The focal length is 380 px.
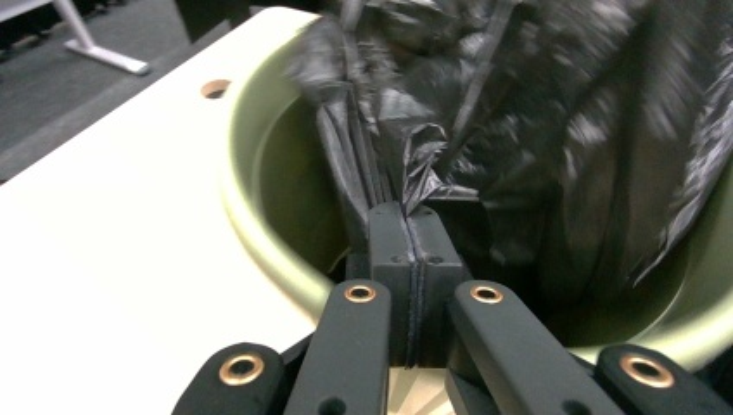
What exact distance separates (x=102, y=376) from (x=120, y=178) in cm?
20.6

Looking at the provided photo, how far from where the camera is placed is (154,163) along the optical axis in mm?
406

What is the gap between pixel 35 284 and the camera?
0.314 metres

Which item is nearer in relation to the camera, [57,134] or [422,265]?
[422,265]

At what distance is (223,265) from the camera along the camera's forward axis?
32.8cm

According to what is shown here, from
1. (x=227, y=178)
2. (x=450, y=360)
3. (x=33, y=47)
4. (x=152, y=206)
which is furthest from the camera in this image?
(x=33, y=47)

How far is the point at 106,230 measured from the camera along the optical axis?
34.9 cm

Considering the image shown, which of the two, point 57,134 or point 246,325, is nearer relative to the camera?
point 246,325

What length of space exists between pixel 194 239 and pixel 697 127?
0.352m

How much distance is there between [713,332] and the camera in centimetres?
8.5

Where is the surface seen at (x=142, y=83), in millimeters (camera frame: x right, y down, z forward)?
(-936, -518, 1566)

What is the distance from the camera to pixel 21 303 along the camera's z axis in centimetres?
30.3

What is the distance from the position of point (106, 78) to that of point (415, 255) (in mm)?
1953

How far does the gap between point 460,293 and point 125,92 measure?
183.6cm

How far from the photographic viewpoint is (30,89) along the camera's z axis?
1537 mm

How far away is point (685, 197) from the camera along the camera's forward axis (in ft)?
0.397

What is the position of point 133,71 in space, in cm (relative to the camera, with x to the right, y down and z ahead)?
(-99.6, -58.3, 160.3)
